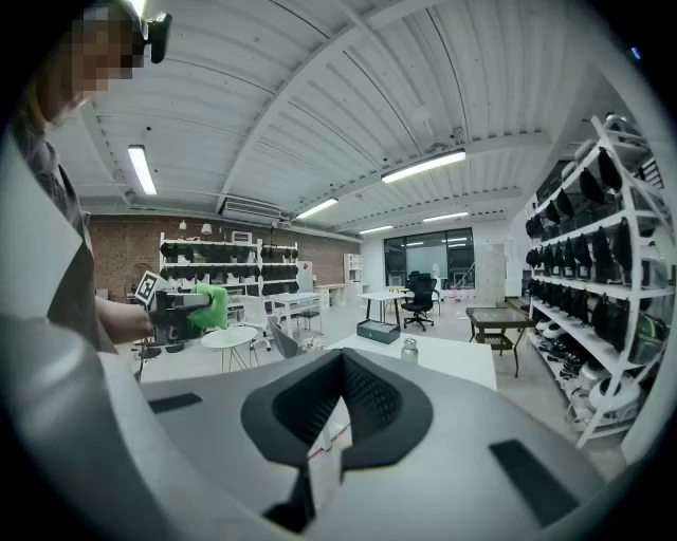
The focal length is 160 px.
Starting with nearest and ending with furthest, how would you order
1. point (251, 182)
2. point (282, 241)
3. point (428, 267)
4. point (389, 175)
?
point (389, 175)
point (251, 182)
point (282, 241)
point (428, 267)

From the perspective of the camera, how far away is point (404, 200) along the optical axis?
11.832 feet

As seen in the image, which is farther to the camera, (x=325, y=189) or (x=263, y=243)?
(x=263, y=243)

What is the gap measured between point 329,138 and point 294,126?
0.47 m

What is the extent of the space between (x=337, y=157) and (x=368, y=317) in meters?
2.70

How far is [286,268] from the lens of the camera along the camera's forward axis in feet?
12.57

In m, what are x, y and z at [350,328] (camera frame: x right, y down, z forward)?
(0.158, 1.170, 3.167)

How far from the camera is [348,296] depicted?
580.3 cm

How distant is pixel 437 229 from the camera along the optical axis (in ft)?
15.75

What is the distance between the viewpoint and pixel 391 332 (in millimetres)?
864

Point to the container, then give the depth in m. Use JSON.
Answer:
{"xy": [409, 350], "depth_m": 0.583}

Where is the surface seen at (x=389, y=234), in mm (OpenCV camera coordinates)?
(1655, -1313, 5446)

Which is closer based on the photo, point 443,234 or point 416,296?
point 416,296

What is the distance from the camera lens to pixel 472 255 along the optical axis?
14.099ft

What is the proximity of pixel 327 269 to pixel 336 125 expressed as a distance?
439.5 centimetres

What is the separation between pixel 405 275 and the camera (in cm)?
517.7

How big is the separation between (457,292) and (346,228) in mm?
4233

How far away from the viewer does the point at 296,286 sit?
4046 millimetres
